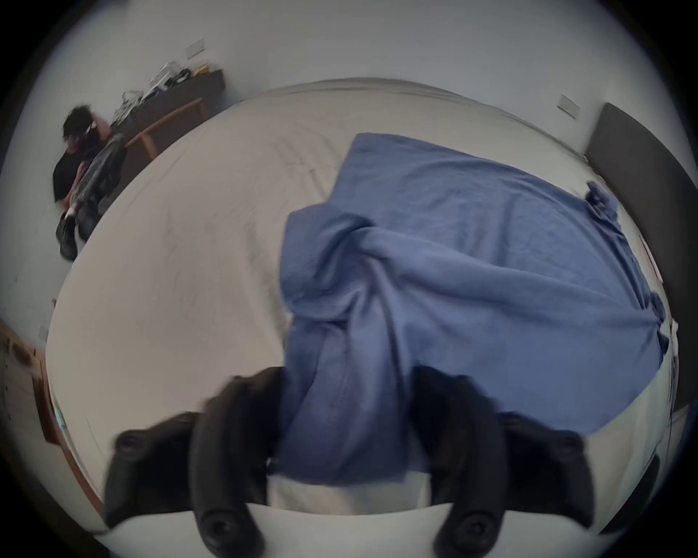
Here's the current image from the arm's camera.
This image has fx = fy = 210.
foreground pick, pixel (251, 201) vs pixel (510, 164)	pixel (251, 201)
camera-to-pixel (492, 175) distance	0.218 m
depth reading for pixel (292, 300)	0.138 m
pixel (445, 338) distance to camera	0.141 m
more distant: pixel (482, 138) or pixel (190, 258)	pixel (482, 138)
